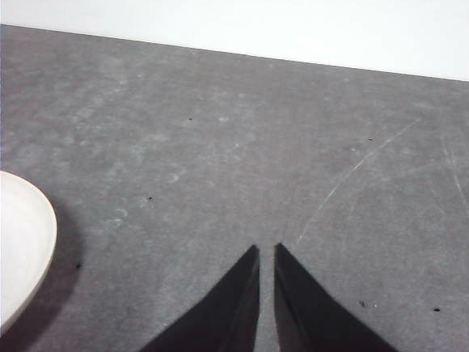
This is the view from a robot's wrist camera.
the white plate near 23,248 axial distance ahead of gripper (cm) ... 10.9
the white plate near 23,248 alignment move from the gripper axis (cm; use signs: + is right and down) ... -16.5, 6.8
